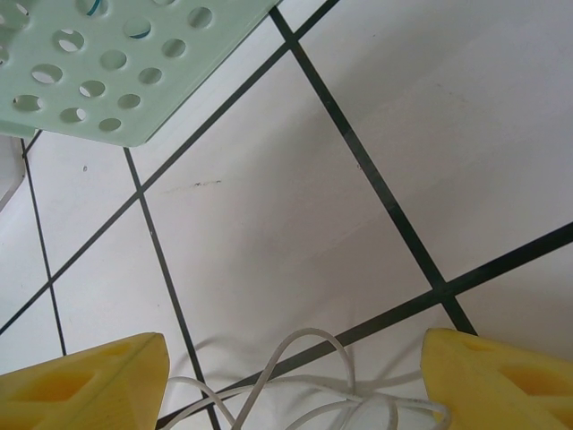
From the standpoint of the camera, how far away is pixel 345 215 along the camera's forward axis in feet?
0.37

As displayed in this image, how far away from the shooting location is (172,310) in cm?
15.4

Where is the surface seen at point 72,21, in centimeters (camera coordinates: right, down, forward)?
(-6.3, -5.8, 10.3)

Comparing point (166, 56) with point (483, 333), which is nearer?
point (483, 333)

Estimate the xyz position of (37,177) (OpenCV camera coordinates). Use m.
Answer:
(-0.167, -0.027, 0.235)

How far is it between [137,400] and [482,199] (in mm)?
97

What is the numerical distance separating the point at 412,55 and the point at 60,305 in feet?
0.73

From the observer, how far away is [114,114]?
0.14m

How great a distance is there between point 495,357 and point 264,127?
0.10 m

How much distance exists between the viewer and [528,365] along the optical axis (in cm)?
7.0

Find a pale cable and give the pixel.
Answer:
(309, 339)

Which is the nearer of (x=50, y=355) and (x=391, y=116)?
(x=391, y=116)

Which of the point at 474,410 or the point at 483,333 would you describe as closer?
the point at 474,410

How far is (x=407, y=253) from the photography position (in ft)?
0.33

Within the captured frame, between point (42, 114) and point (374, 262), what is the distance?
0.13 meters

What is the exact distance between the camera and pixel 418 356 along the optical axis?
0.10 meters

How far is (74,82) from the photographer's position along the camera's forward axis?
0.12 m

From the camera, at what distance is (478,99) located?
94 millimetres
